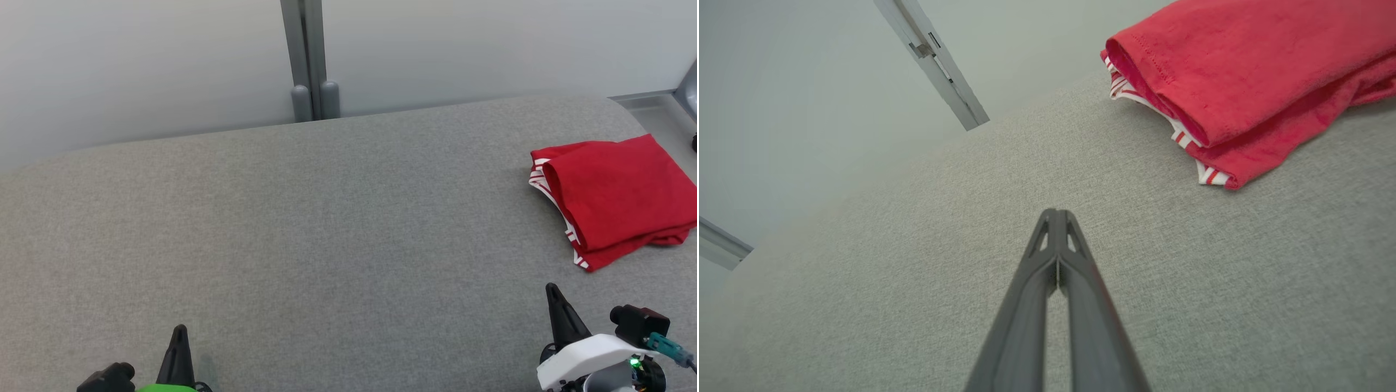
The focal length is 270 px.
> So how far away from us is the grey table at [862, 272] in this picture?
The grey table at [862, 272] sits about 26.7 cm away.
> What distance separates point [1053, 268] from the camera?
Point [1053, 268] sits about 7.8 cm away.
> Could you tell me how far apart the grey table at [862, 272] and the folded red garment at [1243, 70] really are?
That's roughly 36.5 cm.
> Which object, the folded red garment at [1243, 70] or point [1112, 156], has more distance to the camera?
Point [1112, 156] is more distant.
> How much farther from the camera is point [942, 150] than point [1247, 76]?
24.6 cm.
